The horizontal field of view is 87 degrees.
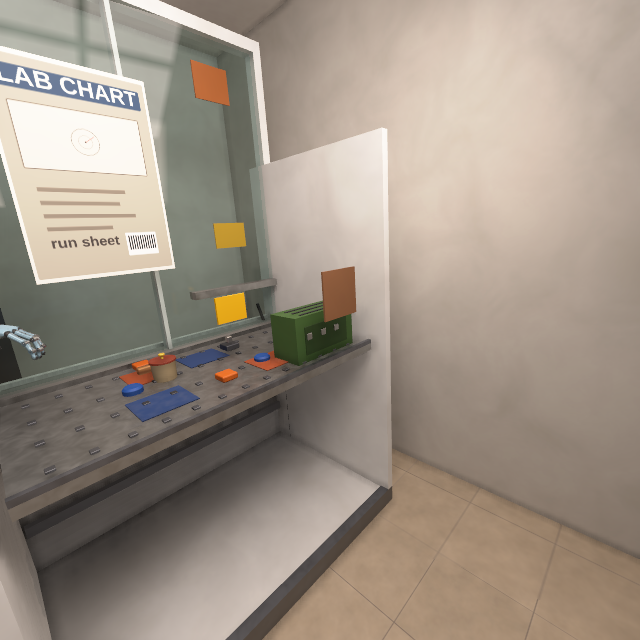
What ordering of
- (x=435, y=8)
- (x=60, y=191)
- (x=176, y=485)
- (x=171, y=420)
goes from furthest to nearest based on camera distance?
(x=176, y=485), (x=435, y=8), (x=60, y=191), (x=171, y=420)

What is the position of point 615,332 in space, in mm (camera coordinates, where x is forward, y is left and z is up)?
(1401, -1236, -52)

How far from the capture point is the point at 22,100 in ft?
3.790

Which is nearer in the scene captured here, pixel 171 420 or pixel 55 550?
pixel 171 420

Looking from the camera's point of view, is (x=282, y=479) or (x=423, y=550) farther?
(x=282, y=479)

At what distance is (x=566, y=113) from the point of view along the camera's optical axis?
135.4 cm

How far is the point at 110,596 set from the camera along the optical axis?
1436mm

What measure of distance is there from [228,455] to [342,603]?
3.730ft

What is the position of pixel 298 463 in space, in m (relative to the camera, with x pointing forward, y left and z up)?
(2.193, 0.141, -0.939)

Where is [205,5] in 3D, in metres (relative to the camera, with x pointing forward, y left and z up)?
(2.167, 0.741, 2.034)

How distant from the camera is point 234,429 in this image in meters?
2.208

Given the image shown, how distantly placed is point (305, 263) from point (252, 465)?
1.359 meters

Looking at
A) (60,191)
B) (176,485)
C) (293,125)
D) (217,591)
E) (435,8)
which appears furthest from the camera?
(293,125)

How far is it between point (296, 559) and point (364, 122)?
2.345 m

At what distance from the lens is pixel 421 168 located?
5.941 ft

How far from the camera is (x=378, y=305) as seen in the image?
1.671 m

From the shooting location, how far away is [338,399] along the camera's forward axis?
203.3cm

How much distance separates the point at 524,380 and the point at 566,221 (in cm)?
77.1

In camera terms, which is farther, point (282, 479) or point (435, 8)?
point (282, 479)

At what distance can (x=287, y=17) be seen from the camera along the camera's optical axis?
220.0 centimetres

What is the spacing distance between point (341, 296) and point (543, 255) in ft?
3.116

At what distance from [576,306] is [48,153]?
2202 mm

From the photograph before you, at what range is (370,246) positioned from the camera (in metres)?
1.626
